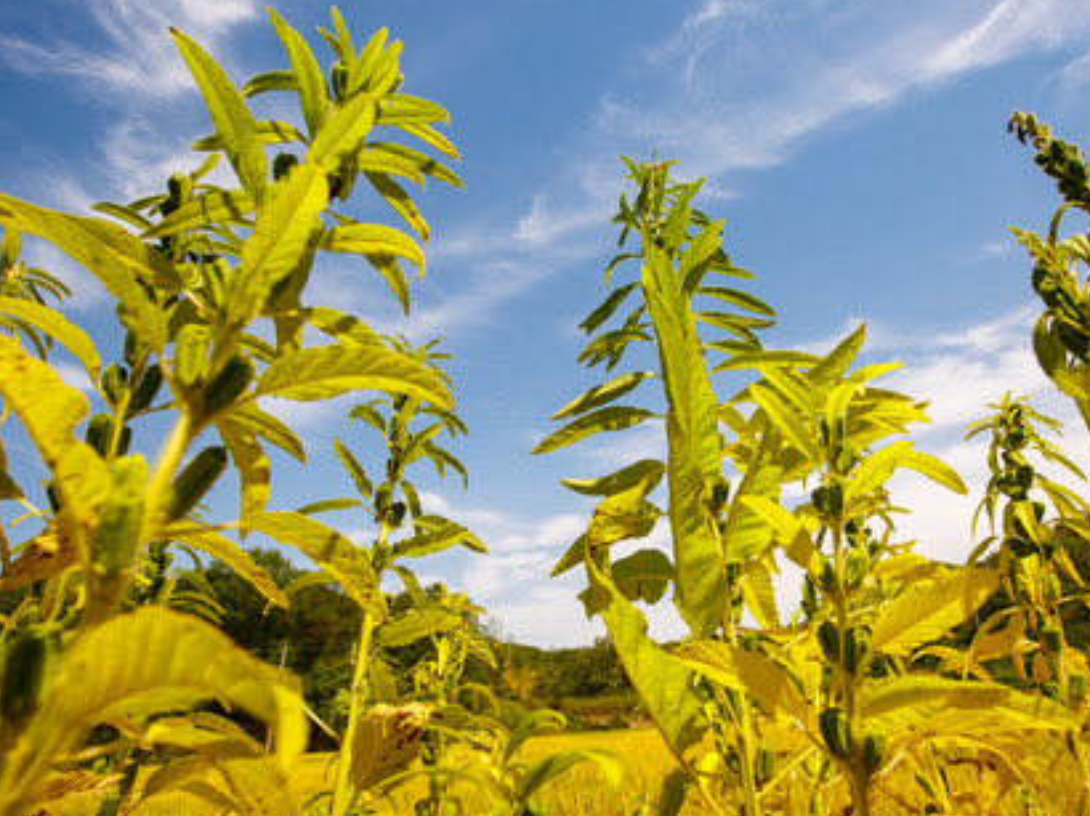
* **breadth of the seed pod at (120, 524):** 9 millimeters
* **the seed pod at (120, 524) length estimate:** 30 millimeters
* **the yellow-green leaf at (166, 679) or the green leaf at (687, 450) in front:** The yellow-green leaf
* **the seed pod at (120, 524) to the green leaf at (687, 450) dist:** 146 millimeters
